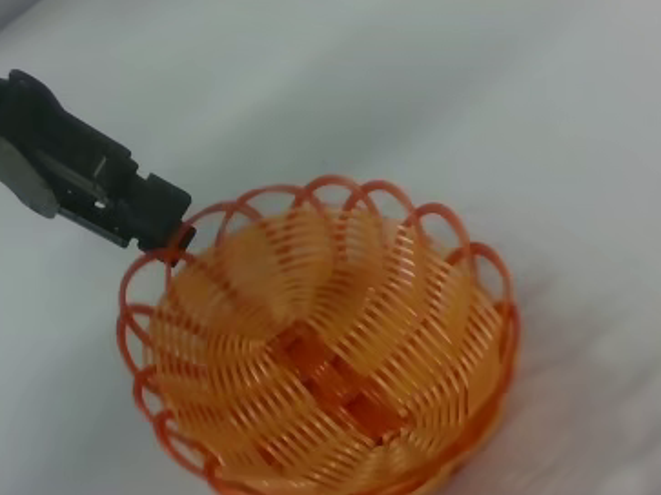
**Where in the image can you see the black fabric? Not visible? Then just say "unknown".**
unknown

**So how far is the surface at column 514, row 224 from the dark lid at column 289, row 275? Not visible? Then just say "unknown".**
unknown

**Find the real distance, not the image one, between the surface at column 252, row 55 and the surface at column 303, row 191.**
The distance is about 19.5 cm.

**Say the depth of the surface at column 627, row 142.**
I'd estimate 43.6 cm.

**Where in the image can you see the basket? Not visible? Then just say "unknown".**
column 317, row 350

